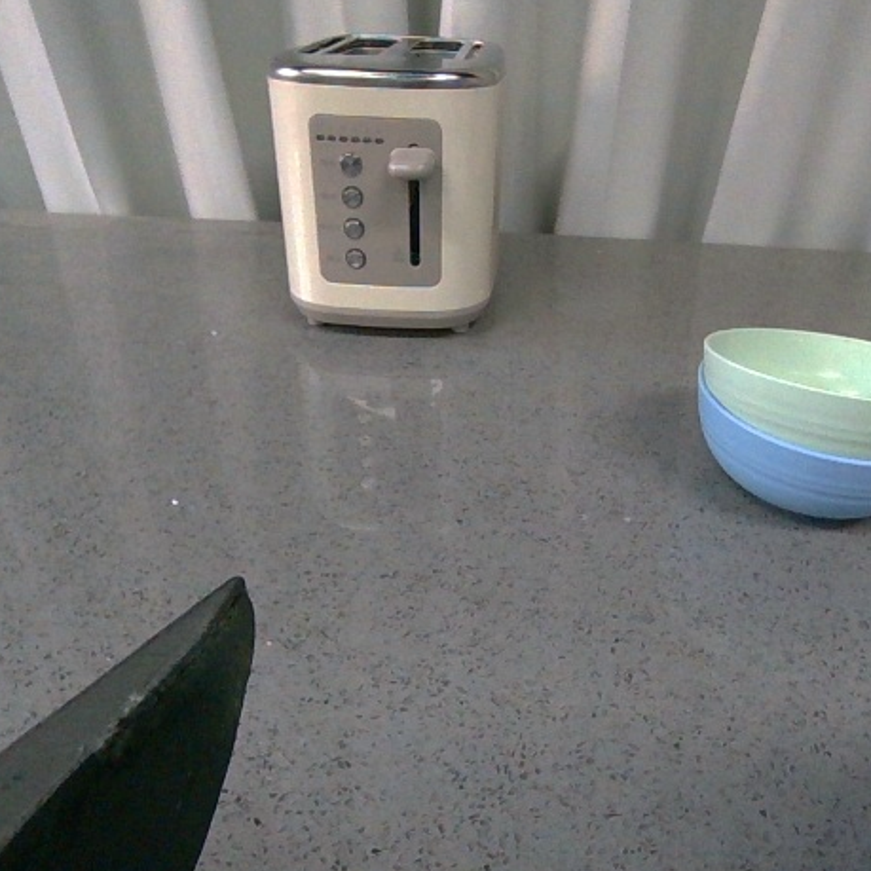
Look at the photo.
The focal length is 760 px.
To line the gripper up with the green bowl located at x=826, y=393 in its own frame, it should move 13.9 cm to the right and 7.6 cm down.
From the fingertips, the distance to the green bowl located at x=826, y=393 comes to 27.2 cm.
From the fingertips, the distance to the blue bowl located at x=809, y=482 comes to 28.6 cm.
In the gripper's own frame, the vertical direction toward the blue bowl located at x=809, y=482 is down.
